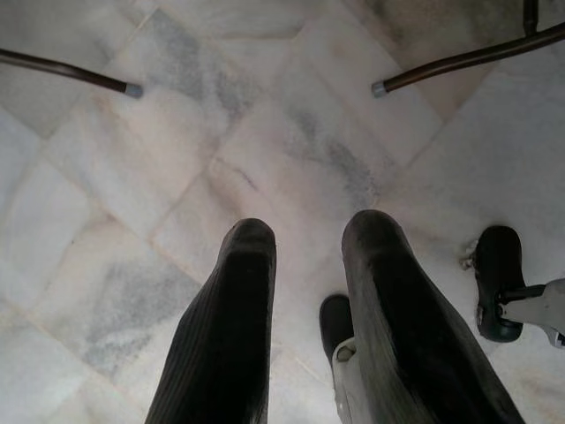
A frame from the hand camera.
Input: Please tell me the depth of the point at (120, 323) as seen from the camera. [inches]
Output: I'd estimate 25.7 inches.
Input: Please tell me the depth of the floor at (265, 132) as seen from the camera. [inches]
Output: I'd estimate 25.7 inches.
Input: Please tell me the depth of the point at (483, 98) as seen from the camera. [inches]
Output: I'd estimate 24.8 inches.
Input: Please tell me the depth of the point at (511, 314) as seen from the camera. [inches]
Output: I'd estimate 21.0 inches.
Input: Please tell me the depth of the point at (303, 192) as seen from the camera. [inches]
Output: I'd estimate 25.4 inches.
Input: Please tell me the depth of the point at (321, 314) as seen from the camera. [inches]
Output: I'd estimate 24.4 inches.
